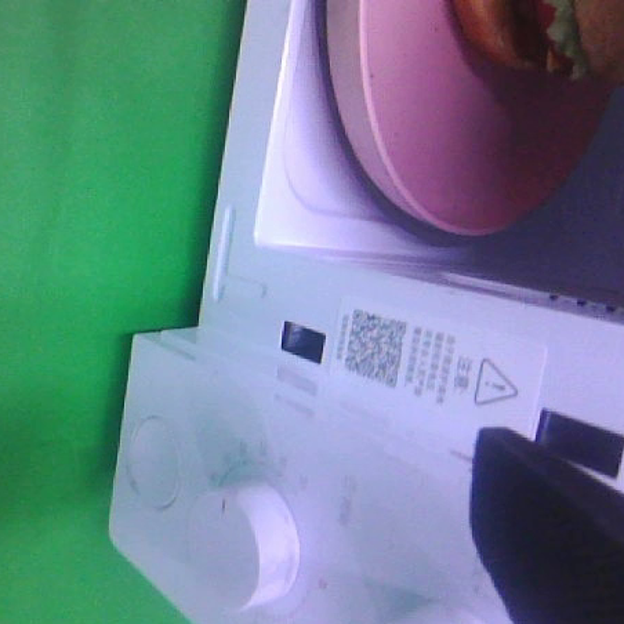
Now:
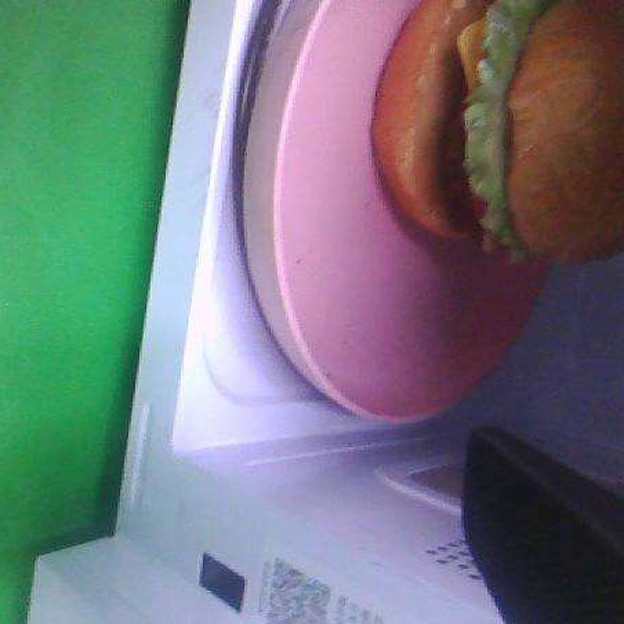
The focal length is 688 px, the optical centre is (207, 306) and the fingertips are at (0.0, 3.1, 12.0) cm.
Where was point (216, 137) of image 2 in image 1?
out of view
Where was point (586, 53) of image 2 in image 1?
out of view
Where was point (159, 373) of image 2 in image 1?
[241, 178]
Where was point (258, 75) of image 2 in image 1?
out of view
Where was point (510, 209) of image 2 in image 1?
[576, 16]
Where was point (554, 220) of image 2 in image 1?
[617, 25]
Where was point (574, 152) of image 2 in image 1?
out of view
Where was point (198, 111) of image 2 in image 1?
out of view
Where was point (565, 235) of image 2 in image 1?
out of view
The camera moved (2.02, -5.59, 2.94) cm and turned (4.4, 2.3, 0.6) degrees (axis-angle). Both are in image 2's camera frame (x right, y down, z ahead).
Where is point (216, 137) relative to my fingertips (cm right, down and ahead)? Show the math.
Same point in image 1: out of view, so can't triangulate
Depth ~ 24.3 cm
Right of the camera = (x - centre x) * depth / focal length = (216 - 207) * 24.3 / 688 = 0.3 cm
Down from the camera = (y - centre y) * depth / focal length = (137 - 306) * 24.3 / 688 = -6.0 cm
Offset = (right, down, depth) - fingertips = (0.3, -6.0, 24.3) - (0.0, 3.1, 12.0) = (0.3, -9.1, 12.3) cm
Is that point where the fingertips would close? no
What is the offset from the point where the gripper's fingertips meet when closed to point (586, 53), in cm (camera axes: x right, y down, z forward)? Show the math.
Same point in image 1: out of view, so can't triangulate
Depth ~ 22.7 cm
Right of the camera ~ 12.3 cm
Down from the camera ~ -8.2 cm
Offset = (right, down, depth) - fingertips = (12.3, -8.2, 22.7) - (0.0, 3.1, 12.0) = (12.3, -11.3, 10.7) cm
Is that point where the fingertips would close? no
